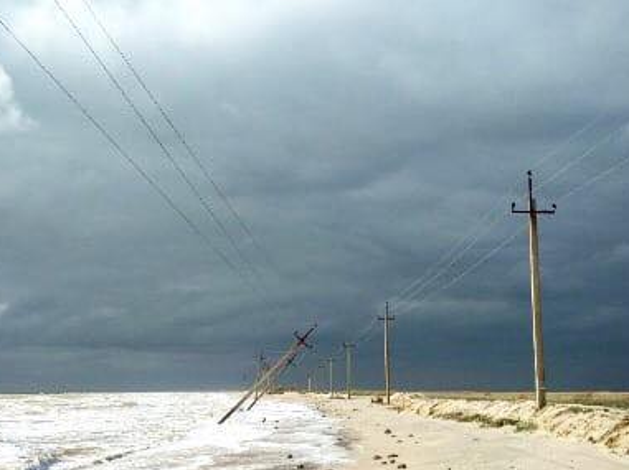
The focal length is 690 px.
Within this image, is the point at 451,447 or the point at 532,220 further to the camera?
the point at 532,220

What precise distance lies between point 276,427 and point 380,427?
7.79m

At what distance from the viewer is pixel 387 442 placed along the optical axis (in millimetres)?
27996

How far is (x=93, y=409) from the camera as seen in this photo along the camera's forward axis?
251 ft

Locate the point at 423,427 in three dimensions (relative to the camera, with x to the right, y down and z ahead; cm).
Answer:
(556, 1000, 3603)

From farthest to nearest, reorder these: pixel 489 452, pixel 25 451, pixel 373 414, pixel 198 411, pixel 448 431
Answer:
pixel 198 411 > pixel 373 414 > pixel 448 431 > pixel 25 451 > pixel 489 452

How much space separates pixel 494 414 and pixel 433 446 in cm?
1394

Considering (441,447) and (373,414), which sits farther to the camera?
(373,414)

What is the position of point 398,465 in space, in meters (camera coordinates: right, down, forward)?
(2.32, 6.46, 19.36)

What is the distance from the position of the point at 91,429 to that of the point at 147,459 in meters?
20.1

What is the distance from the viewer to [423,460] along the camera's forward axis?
801 inches

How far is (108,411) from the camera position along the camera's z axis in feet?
234

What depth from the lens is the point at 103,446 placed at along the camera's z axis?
29083 millimetres

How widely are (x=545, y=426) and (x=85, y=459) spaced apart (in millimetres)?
17694

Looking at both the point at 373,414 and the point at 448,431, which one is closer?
the point at 448,431

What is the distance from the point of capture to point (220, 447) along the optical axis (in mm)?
28407

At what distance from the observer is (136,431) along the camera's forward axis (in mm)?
38258

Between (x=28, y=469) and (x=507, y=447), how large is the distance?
48.1 feet

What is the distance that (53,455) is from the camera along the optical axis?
80.7 ft

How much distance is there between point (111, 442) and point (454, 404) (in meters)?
27.9

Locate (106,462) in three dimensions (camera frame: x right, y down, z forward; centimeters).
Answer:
(-692, 760, 2227)

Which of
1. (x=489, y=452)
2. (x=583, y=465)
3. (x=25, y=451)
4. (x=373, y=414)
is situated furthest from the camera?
(x=373, y=414)

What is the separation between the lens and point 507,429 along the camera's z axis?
3051 centimetres
